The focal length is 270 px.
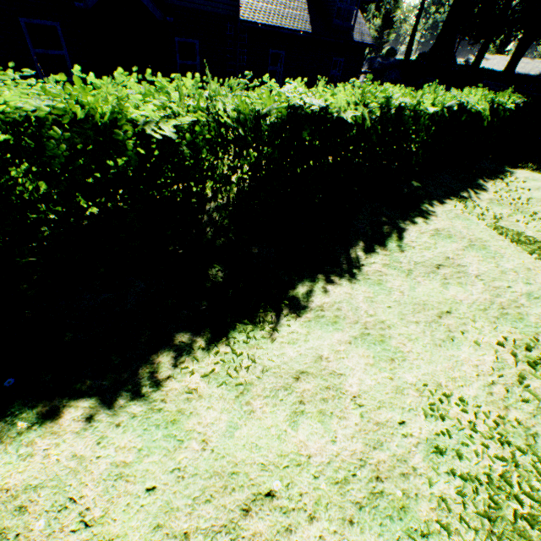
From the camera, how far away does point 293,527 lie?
2.34 m

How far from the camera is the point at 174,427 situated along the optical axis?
9.38 feet

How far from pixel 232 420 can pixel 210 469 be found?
49 cm

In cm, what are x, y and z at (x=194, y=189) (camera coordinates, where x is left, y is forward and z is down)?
(181, 647, -193)

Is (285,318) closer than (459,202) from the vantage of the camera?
Yes

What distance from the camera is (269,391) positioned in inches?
129

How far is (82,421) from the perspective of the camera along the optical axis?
2678 millimetres

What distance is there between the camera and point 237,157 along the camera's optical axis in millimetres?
4625

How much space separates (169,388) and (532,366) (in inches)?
193

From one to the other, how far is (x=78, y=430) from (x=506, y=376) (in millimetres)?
5213

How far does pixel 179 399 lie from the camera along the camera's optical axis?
3.11 meters

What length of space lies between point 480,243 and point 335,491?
6132 mm

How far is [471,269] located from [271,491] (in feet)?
17.9

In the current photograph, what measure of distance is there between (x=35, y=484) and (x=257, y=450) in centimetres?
189

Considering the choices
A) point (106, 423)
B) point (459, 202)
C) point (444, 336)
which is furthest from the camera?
point (459, 202)

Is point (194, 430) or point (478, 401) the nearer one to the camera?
point (194, 430)

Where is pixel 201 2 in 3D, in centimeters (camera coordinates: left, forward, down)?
(279, 1095, -1083)

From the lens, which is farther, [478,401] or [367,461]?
[478,401]

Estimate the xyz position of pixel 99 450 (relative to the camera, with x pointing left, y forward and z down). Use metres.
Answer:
(1.59, 2.51, 1.67)

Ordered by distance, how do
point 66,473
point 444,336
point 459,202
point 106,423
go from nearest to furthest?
point 66,473 < point 106,423 < point 444,336 < point 459,202

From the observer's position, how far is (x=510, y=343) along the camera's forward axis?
168 inches

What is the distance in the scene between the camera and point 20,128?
2.95 meters

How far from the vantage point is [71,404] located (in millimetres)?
2770
